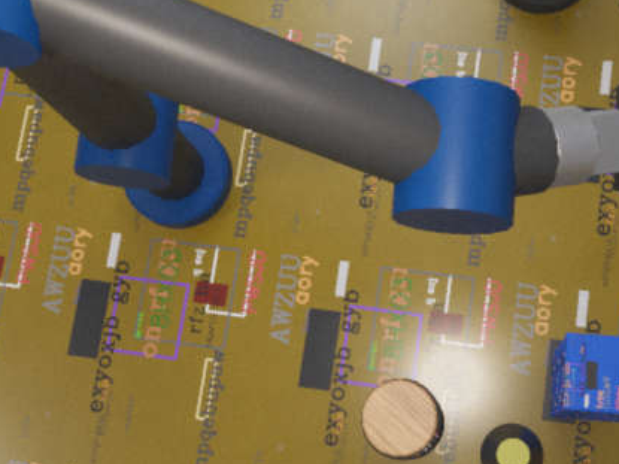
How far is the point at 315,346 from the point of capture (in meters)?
1.20

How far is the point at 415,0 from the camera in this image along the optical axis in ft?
4.14

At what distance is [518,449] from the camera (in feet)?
3.30

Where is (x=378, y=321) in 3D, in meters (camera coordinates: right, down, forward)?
(0.075, 0.098, 1.193)

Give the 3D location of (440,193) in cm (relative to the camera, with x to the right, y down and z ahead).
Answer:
(9.3, -2.8, 77.5)

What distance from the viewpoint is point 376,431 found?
1.04m

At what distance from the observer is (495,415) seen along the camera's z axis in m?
1.15

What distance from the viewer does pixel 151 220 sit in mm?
1224

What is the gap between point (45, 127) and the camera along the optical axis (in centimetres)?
129.9

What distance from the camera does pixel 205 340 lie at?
121.8cm

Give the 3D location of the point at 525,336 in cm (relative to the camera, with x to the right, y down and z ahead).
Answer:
(23.2, 11.2, 116.6)

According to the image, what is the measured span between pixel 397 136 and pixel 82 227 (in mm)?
590

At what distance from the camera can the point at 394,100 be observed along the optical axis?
0.78 metres
